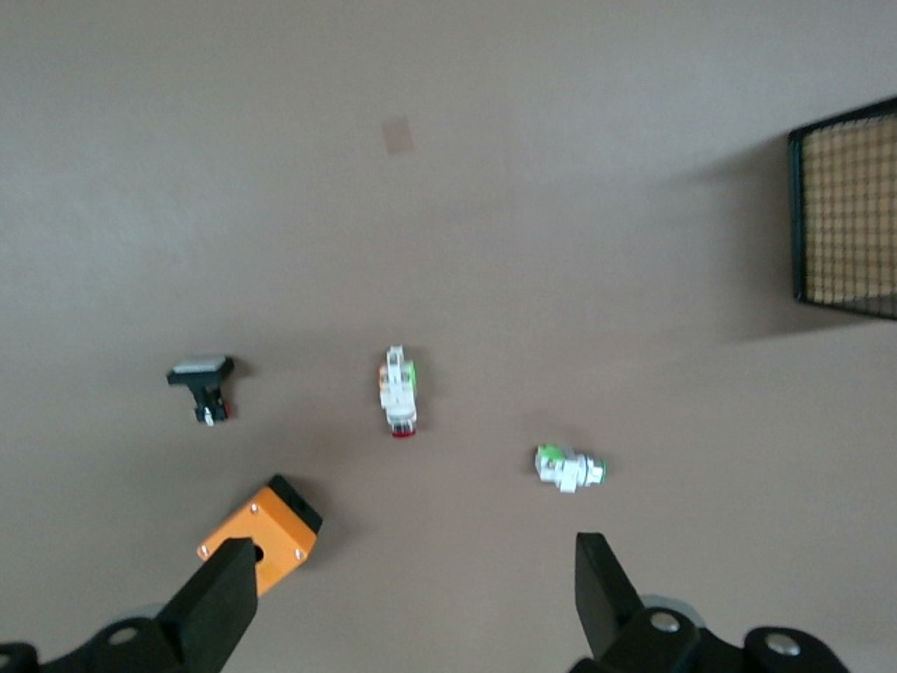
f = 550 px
<question>Distance of the red button near [404, 435] from the lens?
[A] 1686 mm
[B] 510 mm
[C] 760 mm
[D] 1132 mm</question>
<answer>[B] 510 mm</answer>
<question>Distance of the orange box near [269, 530] from the lens?
[A] 128 mm
[B] 487 mm
[C] 250 mm
[D] 948 mm</question>
<answer>[B] 487 mm</answer>
<question>Distance of the small black button near [205, 383] from the lens?
[A] 320 mm
[B] 497 mm
[C] 207 mm</question>
<answer>[B] 497 mm</answer>
<question>Distance of the white-and-green part without red cap near [568, 467] from the lens?
[A] 1026 mm
[B] 510 mm</question>
<answer>[B] 510 mm</answer>
